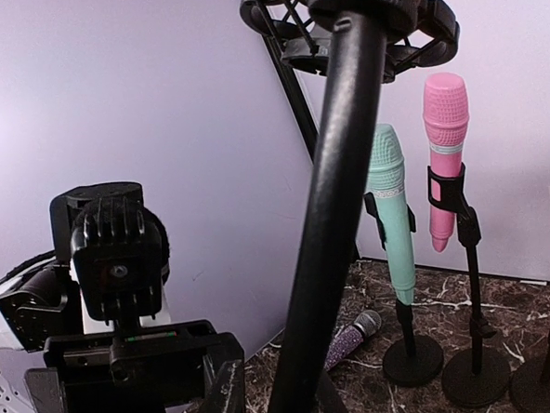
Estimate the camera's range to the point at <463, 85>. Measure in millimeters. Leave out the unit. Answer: 227
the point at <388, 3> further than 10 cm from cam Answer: no
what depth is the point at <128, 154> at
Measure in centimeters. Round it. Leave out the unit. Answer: 55
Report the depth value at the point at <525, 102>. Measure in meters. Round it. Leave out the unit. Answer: 0.40
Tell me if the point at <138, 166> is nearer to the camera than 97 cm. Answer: yes
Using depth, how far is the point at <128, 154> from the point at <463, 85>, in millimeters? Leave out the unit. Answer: 538
